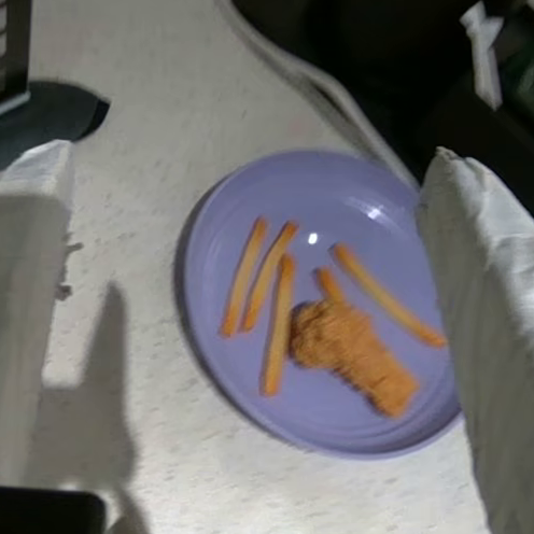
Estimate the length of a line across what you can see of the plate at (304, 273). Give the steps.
Physical size ≈ 17.3 cm
Endpoints: (281, 153), (340, 455)
Apparent size = √((340 − 281)² + (455 − 153)²) = 308 px
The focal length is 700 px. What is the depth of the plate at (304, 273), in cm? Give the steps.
Distance from the camera = focal length × physical size / apparent size = 700 × 17.3 / 308 = 39.3 cm
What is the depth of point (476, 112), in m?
0.39
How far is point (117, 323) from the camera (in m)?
0.38
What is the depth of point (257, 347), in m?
0.39
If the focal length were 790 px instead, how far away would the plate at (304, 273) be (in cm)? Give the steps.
Distance from the camera = focal length × physical size / apparent size = 790 × 17.3 / 308 = 44.4 cm
